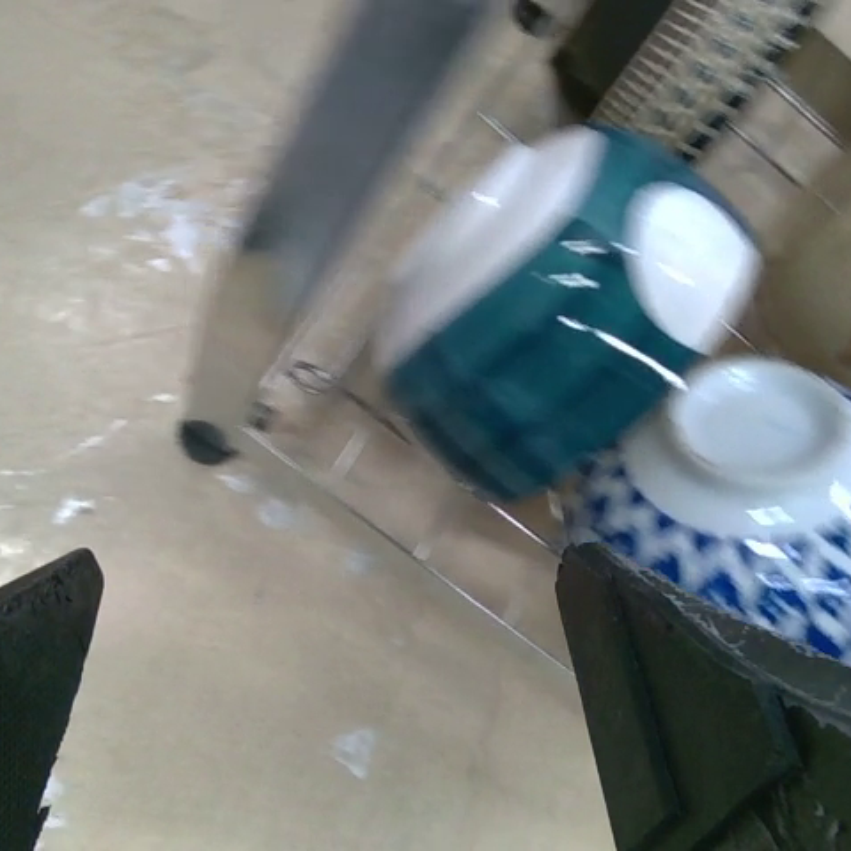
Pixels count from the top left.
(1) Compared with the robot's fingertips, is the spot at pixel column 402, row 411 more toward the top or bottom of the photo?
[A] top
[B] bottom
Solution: A
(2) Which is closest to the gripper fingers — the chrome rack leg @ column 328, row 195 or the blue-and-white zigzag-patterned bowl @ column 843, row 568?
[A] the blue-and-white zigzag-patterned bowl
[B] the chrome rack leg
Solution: B
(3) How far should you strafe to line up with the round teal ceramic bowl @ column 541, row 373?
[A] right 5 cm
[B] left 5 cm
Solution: A
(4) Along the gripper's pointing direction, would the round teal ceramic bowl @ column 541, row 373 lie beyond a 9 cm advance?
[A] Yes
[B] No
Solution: B
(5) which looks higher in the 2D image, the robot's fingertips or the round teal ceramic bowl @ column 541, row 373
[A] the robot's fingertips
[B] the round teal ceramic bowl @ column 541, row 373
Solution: B
